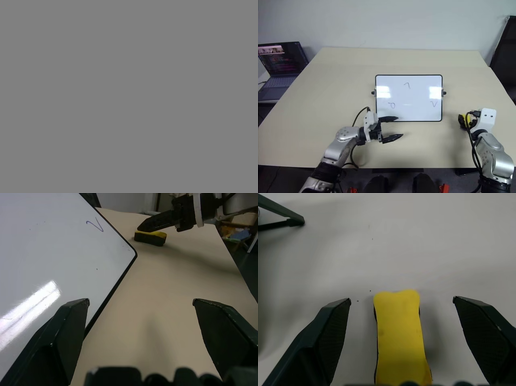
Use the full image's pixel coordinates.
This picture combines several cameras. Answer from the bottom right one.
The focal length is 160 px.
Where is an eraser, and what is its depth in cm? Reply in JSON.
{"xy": [399, 333], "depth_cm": 10.7}
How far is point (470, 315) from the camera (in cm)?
8.4
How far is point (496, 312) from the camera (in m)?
0.07
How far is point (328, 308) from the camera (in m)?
0.08
